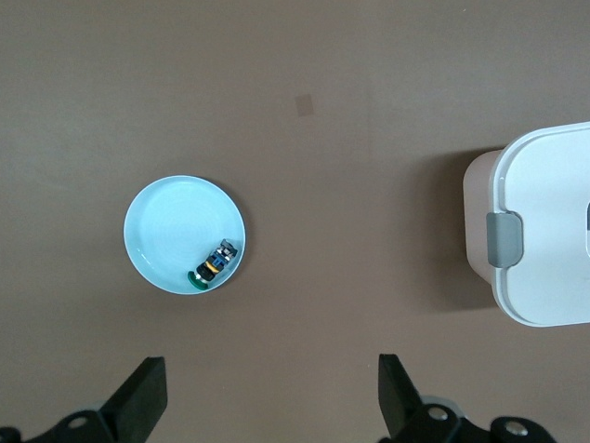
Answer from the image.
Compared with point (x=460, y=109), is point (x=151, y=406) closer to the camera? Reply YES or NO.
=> YES
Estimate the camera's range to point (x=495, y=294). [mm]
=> In this image, the depth of point (x=495, y=294) is roughly 436 millimetres.
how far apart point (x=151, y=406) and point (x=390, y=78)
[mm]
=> A straight line from point (x=151, y=406) to point (x=390, y=78) would be 521 millimetres long.
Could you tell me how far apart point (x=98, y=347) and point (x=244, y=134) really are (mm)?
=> The estimated distance from point (x=244, y=134) to point (x=98, y=347) is 426 millimetres.
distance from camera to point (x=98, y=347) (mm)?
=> The photo places point (x=98, y=347) at a depth of 594 millimetres.
